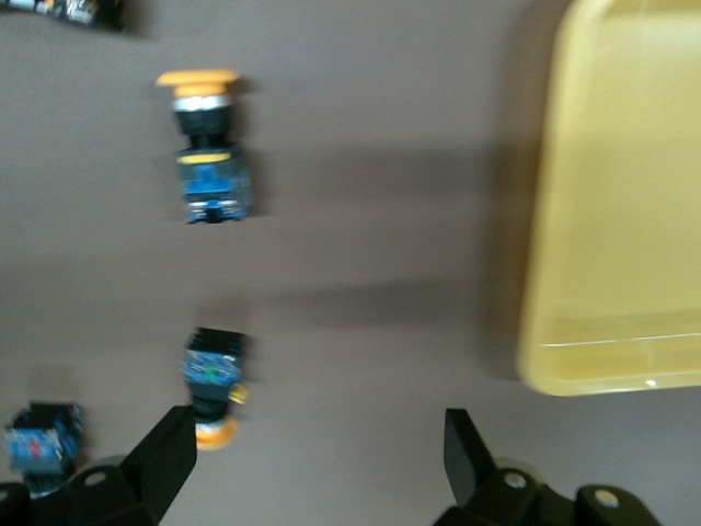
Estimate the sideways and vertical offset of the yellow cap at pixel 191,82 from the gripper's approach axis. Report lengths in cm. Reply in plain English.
Aligning the claw with the yellow cap at pixel 191,82 in the end effector's frame takes 6.8 centimeters to the left and 14.3 centimeters up.
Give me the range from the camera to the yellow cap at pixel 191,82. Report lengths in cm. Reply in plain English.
The range from the camera to the yellow cap at pixel 191,82 is 20.7 centimeters.
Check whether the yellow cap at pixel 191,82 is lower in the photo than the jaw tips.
No.
